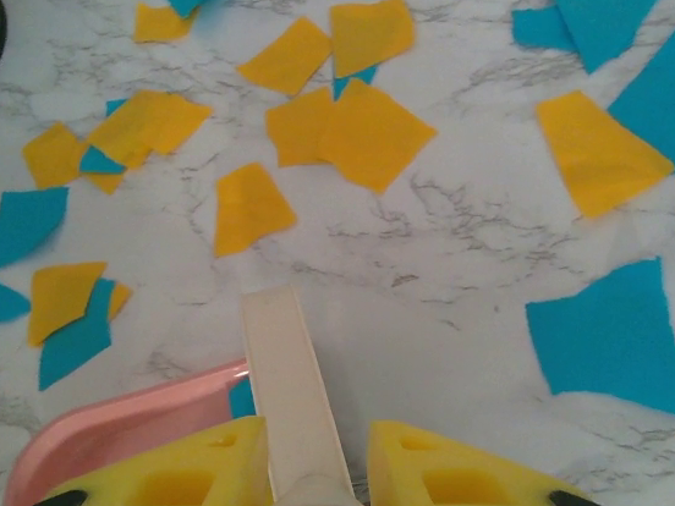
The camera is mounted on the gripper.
Operator: Could you work out the distance between the paper scraps located at <367, 130> and the spot at <47, 115>?
Robot: 9.7 inches.
Operator: What's the 3D distance the spot at <7, 65> to the spot at <601, 122>?
Robot: 17.3 inches.
Operator: which of the spot at <80, 148> and the spot at <470, 320> does the camera see from farther away
Robot: The spot at <80, 148>.
Operator: How far would I have to move to get from the spot at <576, 379> to the spot at <470, 320> in a straight line?
Robot: 2.1 inches.
Operator: The spot at <7, 65> further away than the spot at <601, 122>? Return a boolean.
Robot: True
Operator: How far into the scene is the paper scraps located at <367, 130>, counting from the camera?
Robot: 11.8 inches.
Operator: How far away from the viewer does the spot at <576, 379> sit?
Robot: 9.0 inches.
Operator: What's the distance to the spot at <207, 94> from the camera position?
Robot: 13.1 inches.
